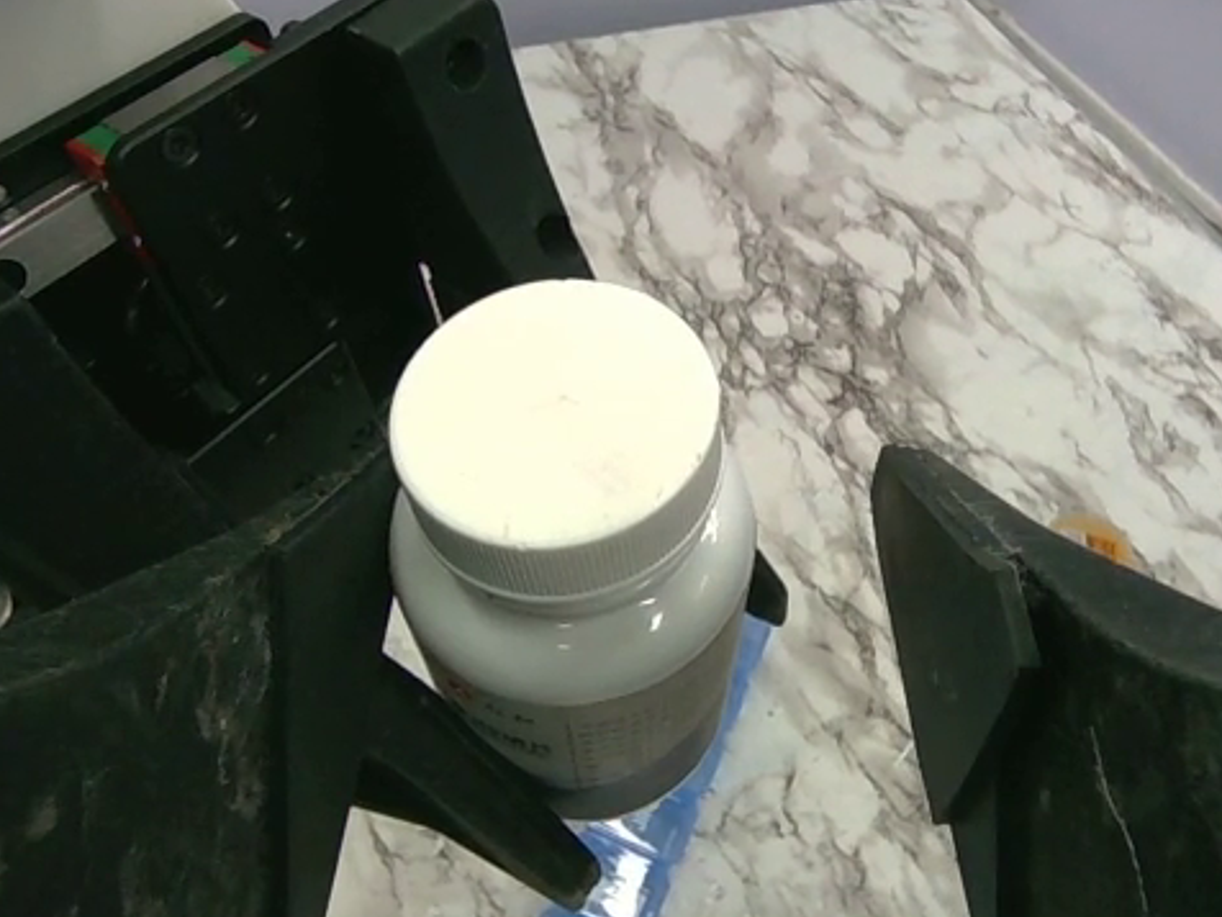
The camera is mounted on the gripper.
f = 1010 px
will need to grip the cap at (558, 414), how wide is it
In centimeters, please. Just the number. 3.7
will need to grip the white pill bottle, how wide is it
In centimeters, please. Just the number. 4.8
